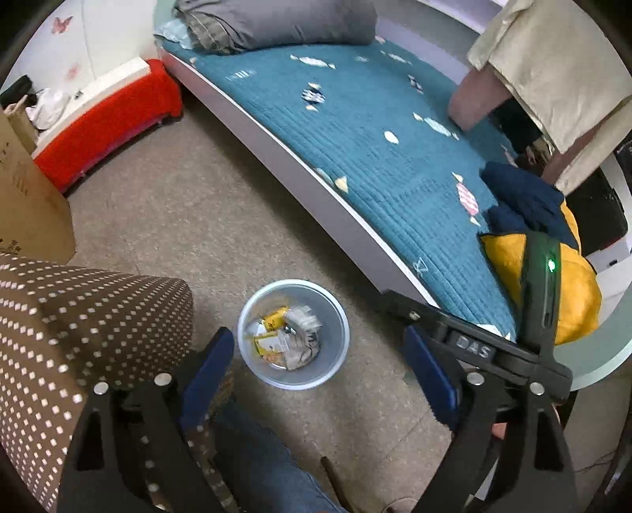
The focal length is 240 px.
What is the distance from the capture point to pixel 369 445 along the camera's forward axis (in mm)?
684

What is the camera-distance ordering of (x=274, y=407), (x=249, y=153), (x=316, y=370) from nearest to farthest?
1. (x=316, y=370)
2. (x=274, y=407)
3. (x=249, y=153)

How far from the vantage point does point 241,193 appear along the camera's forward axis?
0.902m

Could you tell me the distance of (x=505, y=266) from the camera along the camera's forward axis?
0.410 metres

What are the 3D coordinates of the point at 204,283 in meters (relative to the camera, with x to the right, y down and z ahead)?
(-0.390, 0.069, 0.764)

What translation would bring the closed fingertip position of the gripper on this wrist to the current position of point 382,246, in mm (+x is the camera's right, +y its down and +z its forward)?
(127, -67, 336)

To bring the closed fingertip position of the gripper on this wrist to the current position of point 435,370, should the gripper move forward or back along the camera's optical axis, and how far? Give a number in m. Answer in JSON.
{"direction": "back", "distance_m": 0.051}

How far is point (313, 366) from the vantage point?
61.7 cm

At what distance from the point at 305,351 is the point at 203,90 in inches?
37.83

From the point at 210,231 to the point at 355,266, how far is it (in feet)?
1.813

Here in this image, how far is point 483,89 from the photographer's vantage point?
0.448 metres

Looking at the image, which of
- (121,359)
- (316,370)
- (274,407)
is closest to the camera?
(121,359)

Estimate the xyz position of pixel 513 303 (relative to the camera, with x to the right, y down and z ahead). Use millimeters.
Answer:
(475, 97, 445)

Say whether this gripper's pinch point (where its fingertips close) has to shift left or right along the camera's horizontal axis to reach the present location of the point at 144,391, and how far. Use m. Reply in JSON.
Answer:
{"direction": "left", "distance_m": 0.060}

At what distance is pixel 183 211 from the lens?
833mm

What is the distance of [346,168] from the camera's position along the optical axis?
0.479 m

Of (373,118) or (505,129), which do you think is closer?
(373,118)

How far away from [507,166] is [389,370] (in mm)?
796

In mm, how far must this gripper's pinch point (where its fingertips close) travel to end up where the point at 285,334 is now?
612

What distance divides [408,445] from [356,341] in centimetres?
50.8

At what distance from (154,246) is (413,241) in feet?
2.831

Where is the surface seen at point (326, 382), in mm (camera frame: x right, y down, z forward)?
(27, 396, 738)

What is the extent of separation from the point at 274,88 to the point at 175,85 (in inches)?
27.42

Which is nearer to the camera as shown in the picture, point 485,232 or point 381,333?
point 485,232

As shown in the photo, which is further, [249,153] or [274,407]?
[249,153]

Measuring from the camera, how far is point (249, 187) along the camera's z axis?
0.917 metres

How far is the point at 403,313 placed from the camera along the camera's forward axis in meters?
0.160
